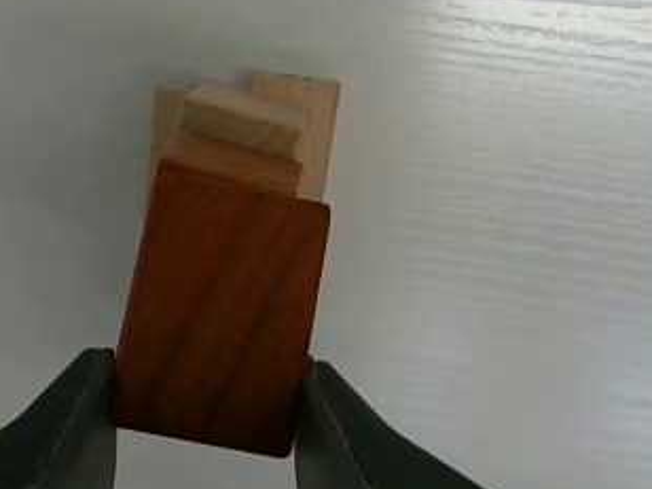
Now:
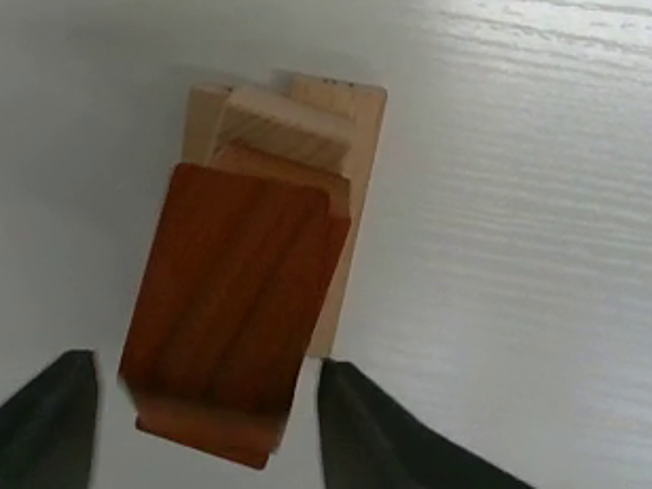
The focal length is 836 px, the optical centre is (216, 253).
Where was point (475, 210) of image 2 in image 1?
[431, 195]
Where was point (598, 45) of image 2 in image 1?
[537, 34]
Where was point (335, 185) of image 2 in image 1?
[290, 170]
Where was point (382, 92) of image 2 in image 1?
[336, 84]
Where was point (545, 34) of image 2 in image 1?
[487, 26]
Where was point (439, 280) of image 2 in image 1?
[400, 263]
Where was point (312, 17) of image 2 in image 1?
[269, 18]
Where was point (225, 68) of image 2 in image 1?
[190, 69]
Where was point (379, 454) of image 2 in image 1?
on the gripper
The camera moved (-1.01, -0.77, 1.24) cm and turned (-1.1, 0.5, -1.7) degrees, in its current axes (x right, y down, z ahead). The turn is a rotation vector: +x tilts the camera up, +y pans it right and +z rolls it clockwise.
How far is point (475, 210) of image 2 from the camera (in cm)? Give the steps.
Same point in image 1: (431, 195)
Lens distortion: small
With the camera's turn undone = (431, 195) rotated by (1.1, -0.5, 1.7) degrees = (425, 185)
Parallax in x = 425 - 475 = -50 px
Pixels from centre = 425 - 216 = 209 px
Depth = (focal length * move right - pixels from centre * move ahead) / parallax = (836 * (-1.01) - 209 * 1.24) / (-50) = (-844.36 - 259.16) / (-50) = -1103.52 / (-50) = 22.1 cm
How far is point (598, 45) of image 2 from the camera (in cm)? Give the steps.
Same point in image 1: (537, 34)
Lens distortion: small
With the camera's turn undone = (537, 34) rotated by (1.1, -0.5, 1.7) degrees = (537, 27)
Parallax in x = 537 - 598 = -61 px
Pixels from centre = 537 - 216 = 321 px
Depth = (focal length * move right - pixels from centre * move ahead) / parallax = (836 * (-1.01) - 321 * 1.24) / (-61) = (-844.36 - 398.04) / (-61) = -1242.4 / (-61) = 20.4 cm
